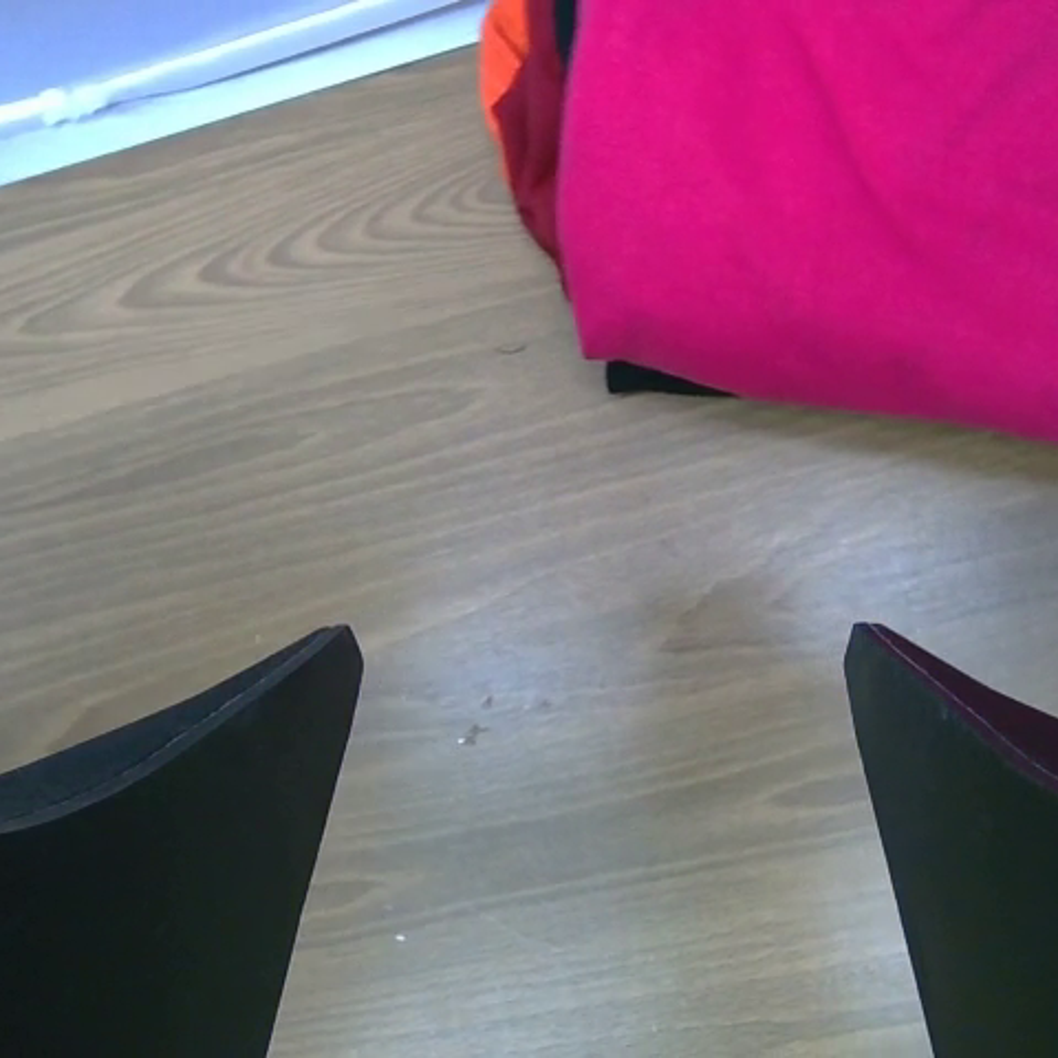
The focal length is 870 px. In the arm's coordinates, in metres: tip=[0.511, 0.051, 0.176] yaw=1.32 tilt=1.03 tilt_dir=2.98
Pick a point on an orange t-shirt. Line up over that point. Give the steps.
Orange t-shirt: at (512, 67)
Going straight down, the gripper lands at: (682, 656)
Error right in the picture: about -0.053 m
Error up in the picture: about 0.211 m
Picture right, in the arm's axes = (cos(yaw), sin(yaw)) = (cos(1.32), sin(1.32)) = (0.248, 0.969)
Picture up, in the arm's axes = (-sin(yaw), cos(yaw)) = (-0.969, 0.248)
Move = error right * picture right + error up * picture up = -0.053 * (0.248, 0.969) + 0.211 * (-0.969, 0.248) = (-0.218, 0.001) m
New position = tip + move = (0.511, 0.051) + (-0.218, 0.001) = (0.293, 0.052) m
Length of the move = sqrt((-0.218)^2 + 0.001^2) = 0.218 m
Lined up to begin with (within 0.02 m)? 0.218 >= 0.02, so no
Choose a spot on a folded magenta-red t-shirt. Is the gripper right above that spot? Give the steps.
Folded magenta-red t-shirt: at (957, 199)
Going straight down, the gripper lands at: (682, 656)
Error right in the picture: about 0.086 m
Error up in the picture: about 0.121 m
Picture right, in the arm's axes = (cos(yaw), sin(yaw)) = (cos(1.32), sin(1.32)) = (0.248, 0.969)
Picture up, in the arm's axes = (-sin(yaw), cos(yaw)) = (-0.969, 0.248)
Move = error right * picture right + error up * picture up = 0.086 * (0.248, 0.969) + 0.121 * (-0.969, 0.248) = (-0.096, 0.113) m
New position = tip + move = (0.511, 0.051) + (-0.096, 0.113) = (0.415, 0.164) m
Length of the move = sqrt((-0.096)^2 + 0.113^2) = 0.148 m
Lined up (within 0.02 m)? 0.148 >= 0.02, so no
